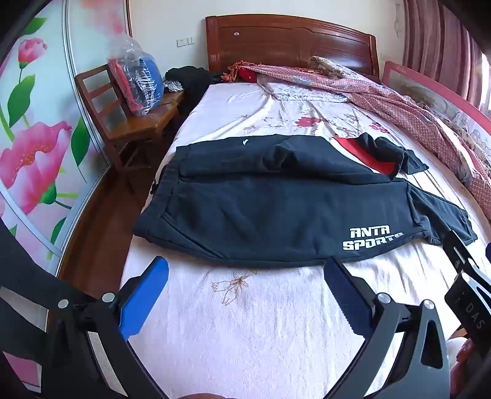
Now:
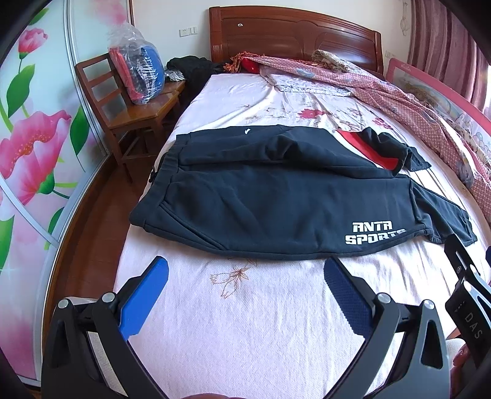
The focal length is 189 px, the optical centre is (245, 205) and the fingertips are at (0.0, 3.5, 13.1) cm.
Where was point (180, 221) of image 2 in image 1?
[181, 232]
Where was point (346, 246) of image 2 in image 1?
[343, 252]
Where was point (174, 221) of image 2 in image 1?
[175, 232]
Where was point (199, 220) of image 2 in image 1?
[200, 230]
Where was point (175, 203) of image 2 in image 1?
[176, 214]
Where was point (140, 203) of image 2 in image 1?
[142, 215]
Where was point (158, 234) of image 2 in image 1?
[161, 245]
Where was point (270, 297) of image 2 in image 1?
[270, 303]
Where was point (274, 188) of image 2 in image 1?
[272, 198]
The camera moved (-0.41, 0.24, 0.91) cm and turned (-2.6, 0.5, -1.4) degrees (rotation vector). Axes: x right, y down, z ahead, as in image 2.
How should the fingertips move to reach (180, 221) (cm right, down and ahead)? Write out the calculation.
Same point in image 1: (181, 232)
Lens distortion: small
Corrected for the turn = (181, 232) rotated by (2.6, -0.5, 1.4) degrees = (179, 222)
Parallax in x = 179 - 180 = -1 px, too small to triangulate
Estimated depth ≈ 26.6 cm
Right of the camera ≈ -9.5 cm
Down from the camera ≈ 2.3 cm
Offset = (right, down, depth) - fingertips = (-9.5, 2.3, 26.6) - (0.0, 3.5, 13.1) = (-9.5, -1.2, 13.5) cm
Between the fingers? no
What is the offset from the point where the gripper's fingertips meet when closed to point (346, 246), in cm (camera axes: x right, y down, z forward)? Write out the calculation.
Same point in image 1: (343, 252)
Lens distortion: too large to triangulate
Estimated depth ≈ 24.9 cm
Right of the camera ≈ 15.2 cm
Down from the camera ≈ 6.1 cm
Offset = (right, down, depth) - fingertips = (15.2, 6.1, 24.9) - (0.0, 3.5, 13.1) = (15.2, 2.6, 11.8) cm
Between the fingers? no
